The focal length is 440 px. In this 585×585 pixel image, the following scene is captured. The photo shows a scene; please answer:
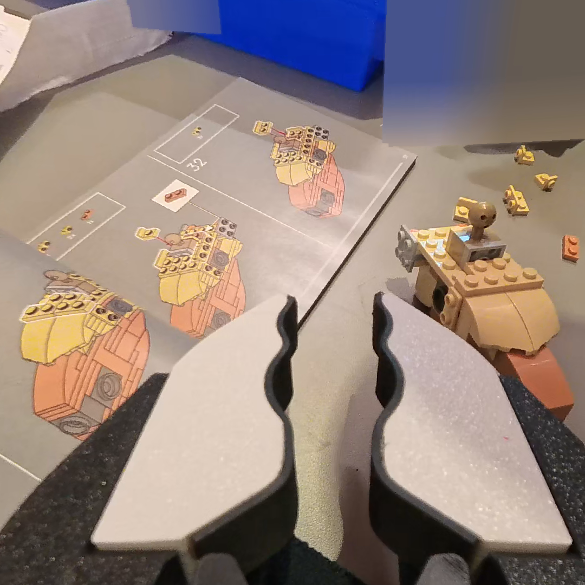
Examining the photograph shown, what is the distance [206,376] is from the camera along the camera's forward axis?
0.306ft

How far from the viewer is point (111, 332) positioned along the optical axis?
0.147 metres

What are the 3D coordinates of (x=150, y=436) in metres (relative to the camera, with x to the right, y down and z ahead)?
(-0.025, 0.027, 0.079)

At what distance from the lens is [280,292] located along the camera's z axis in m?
0.202

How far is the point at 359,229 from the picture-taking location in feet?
0.748

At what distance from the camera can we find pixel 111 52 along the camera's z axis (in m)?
0.300

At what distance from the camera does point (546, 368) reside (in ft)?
0.444

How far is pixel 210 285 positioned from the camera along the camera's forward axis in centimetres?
20.2

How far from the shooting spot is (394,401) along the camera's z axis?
3.33 inches

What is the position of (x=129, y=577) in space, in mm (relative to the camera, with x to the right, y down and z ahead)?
(-21, 38, 57)

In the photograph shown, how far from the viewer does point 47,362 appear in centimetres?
13.8

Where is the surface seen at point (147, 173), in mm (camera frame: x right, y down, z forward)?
(-73, -59, 244)
